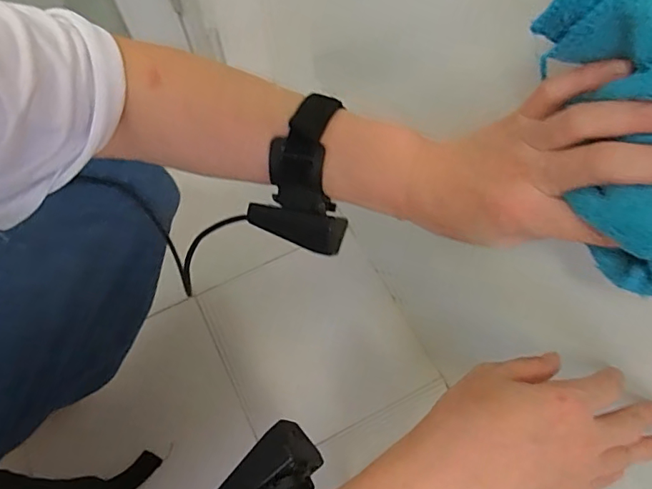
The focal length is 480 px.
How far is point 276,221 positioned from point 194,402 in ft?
1.504

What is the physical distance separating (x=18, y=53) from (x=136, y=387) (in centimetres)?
55.9

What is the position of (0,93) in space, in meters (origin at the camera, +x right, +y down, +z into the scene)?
(-0.160, -0.073, 0.251)

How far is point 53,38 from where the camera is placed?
0.286 meters

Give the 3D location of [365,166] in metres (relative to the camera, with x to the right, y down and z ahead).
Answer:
(0.026, -0.049, 0.311)

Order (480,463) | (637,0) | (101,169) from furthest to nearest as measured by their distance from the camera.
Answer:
(101,169), (480,463), (637,0)

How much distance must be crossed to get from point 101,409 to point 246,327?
235 mm

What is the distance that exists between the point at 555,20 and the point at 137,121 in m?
0.252

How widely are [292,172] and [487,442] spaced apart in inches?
8.04

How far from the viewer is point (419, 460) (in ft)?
0.772

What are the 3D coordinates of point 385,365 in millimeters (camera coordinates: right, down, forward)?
(92, 186, 713)

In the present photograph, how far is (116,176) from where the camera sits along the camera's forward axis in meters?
0.502

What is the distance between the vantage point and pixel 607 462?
0.860 ft

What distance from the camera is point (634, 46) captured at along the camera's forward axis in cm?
20.9

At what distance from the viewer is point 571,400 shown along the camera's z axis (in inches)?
9.80

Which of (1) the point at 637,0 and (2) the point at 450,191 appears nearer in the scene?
(1) the point at 637,0

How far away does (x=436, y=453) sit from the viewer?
23.6cm

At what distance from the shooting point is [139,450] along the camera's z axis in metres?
0.654

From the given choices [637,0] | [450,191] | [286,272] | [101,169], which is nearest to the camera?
[637,0]

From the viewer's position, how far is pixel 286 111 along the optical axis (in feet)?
1.031

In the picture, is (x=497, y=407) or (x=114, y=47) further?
(x=114, y=47)

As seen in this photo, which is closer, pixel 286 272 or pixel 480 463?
pixel 480 463

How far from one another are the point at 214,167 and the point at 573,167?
8.96 inches
